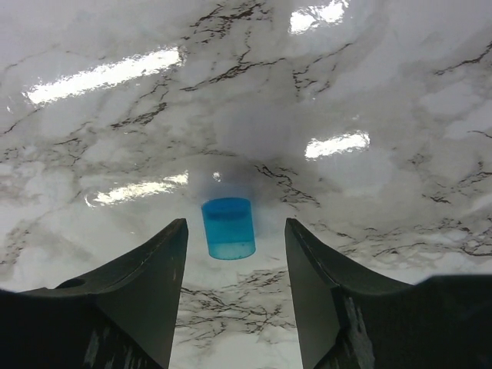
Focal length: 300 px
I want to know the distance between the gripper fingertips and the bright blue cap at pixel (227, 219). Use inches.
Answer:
0.3in
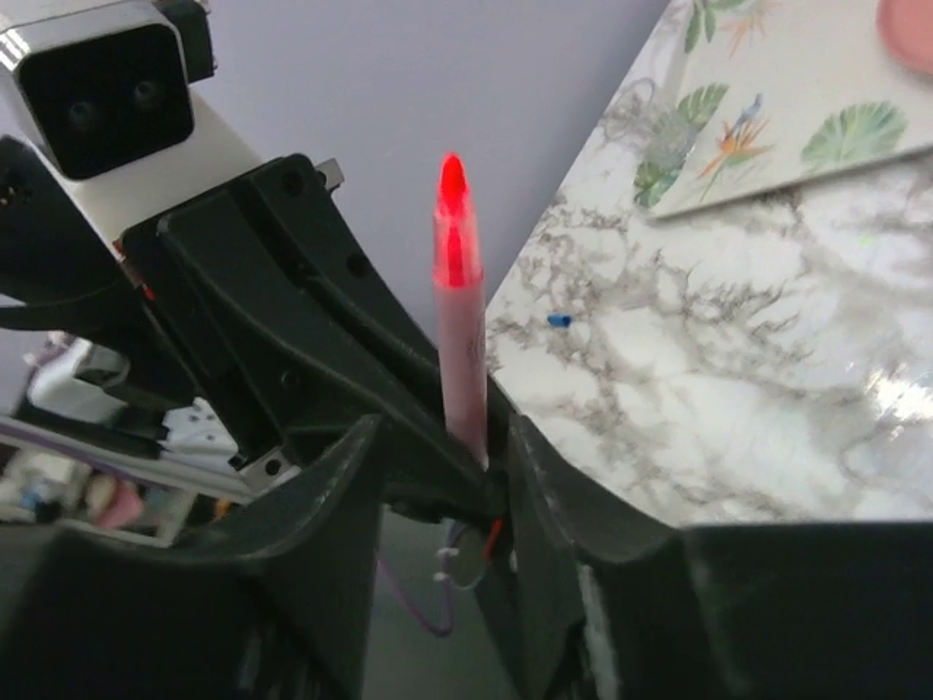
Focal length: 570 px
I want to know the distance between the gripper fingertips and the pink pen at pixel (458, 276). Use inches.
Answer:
2.0in
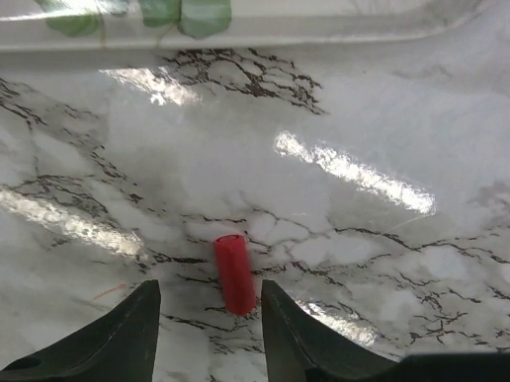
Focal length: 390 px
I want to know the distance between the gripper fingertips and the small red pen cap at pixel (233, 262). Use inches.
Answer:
0.6in
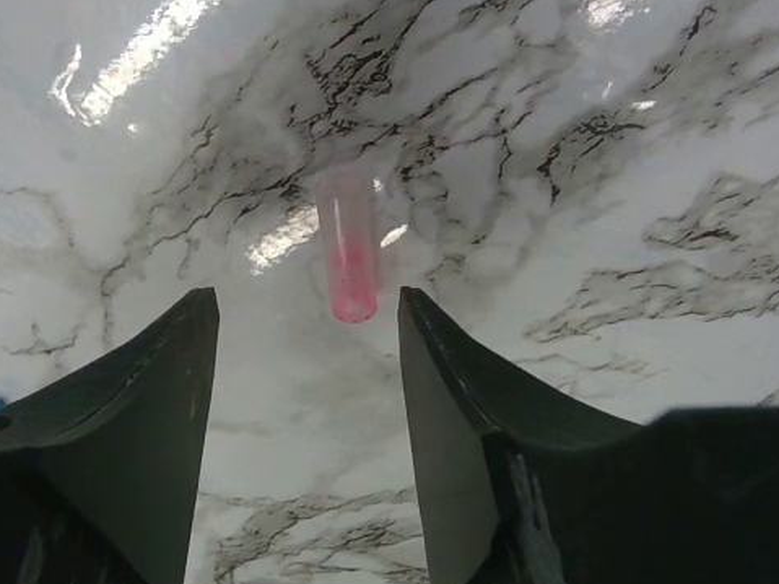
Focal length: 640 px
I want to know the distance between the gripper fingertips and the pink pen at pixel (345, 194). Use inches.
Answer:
1.2in
